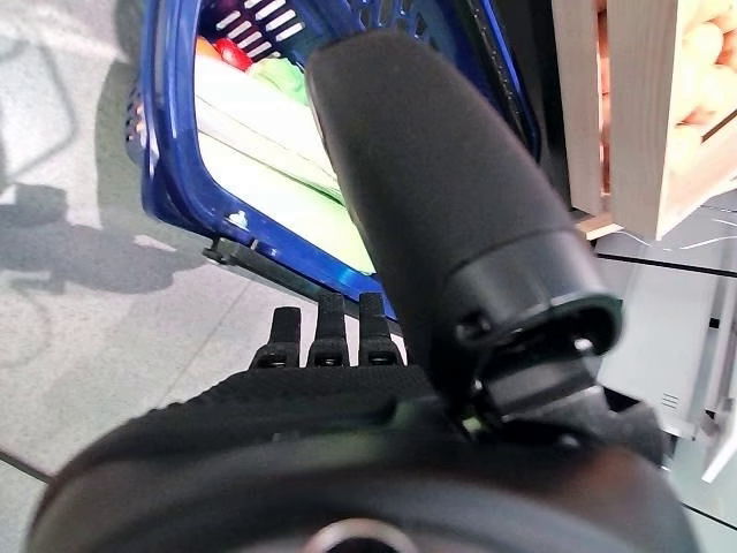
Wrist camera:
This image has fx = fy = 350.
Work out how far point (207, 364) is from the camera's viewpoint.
53.9 cm
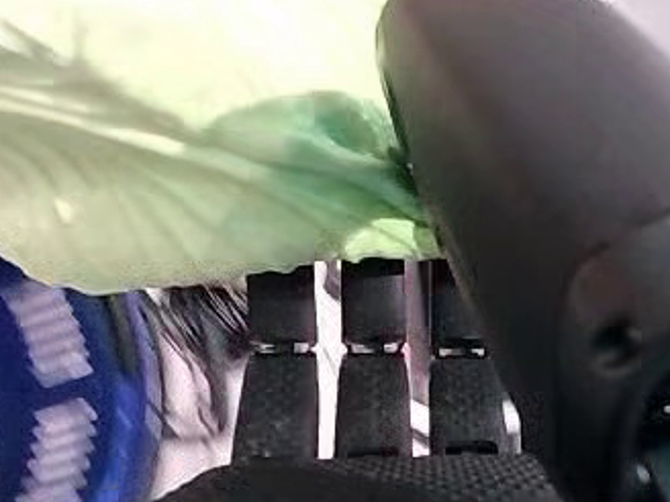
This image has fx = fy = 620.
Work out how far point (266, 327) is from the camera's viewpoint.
14.6 cm
